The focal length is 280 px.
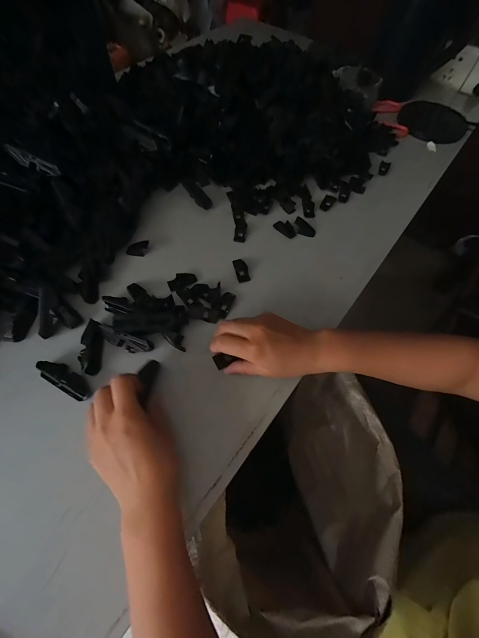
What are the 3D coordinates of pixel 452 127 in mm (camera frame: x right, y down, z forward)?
(486, -437, 636)

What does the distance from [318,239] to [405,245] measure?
897mm

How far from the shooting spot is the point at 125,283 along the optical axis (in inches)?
16.09

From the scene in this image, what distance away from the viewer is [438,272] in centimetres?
116.1

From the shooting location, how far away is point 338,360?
321mm

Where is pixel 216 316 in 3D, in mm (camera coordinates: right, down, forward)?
(-31, -3, 385)

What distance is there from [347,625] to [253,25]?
1395mm

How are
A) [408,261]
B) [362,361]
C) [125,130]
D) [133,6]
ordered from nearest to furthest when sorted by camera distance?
[362,361] < [125,130] < [408,261] < [133,6]

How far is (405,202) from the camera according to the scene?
521mm

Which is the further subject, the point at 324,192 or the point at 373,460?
the point at 324,192

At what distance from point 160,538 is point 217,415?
130 mm

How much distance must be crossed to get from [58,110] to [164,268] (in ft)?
0.859

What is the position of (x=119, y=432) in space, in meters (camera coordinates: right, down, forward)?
(-0.108, 0.102, 0.252)

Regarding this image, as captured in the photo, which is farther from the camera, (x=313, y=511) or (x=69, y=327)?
(x=313, y=511)

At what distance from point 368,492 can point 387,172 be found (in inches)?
22.47

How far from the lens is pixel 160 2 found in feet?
5.433

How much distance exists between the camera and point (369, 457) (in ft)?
1.287

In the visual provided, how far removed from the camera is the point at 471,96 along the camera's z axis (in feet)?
2.397

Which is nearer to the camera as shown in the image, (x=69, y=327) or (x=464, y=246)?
(x=69, y=327)

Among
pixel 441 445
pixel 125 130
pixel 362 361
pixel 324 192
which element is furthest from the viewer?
pixel 441 445

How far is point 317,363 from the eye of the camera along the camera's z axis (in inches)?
12.63

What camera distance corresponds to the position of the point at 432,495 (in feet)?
1.300

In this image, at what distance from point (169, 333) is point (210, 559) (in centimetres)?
24.8
